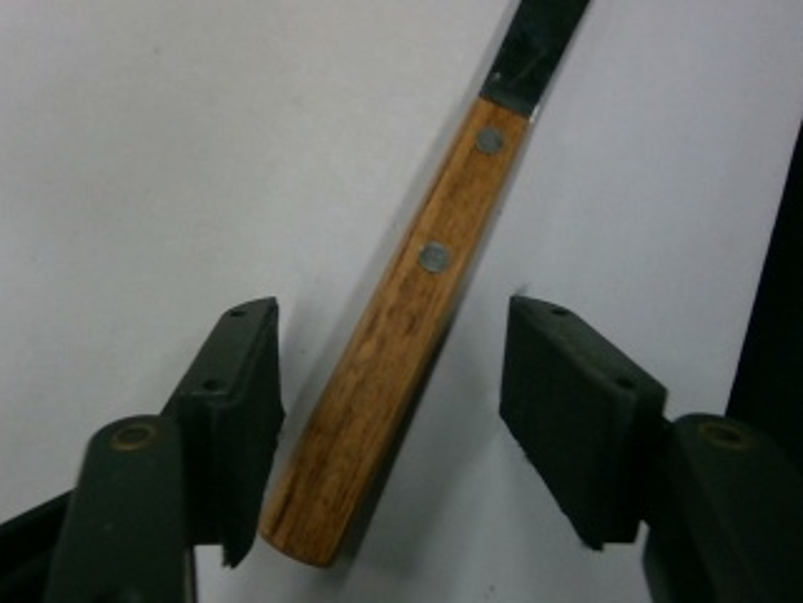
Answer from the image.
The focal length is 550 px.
est. length of the wooden handle:
9.7 cm.
camera-to-wooden handle distance:
10.3 cm.
the wooden handle width (real):
1.5 cm.
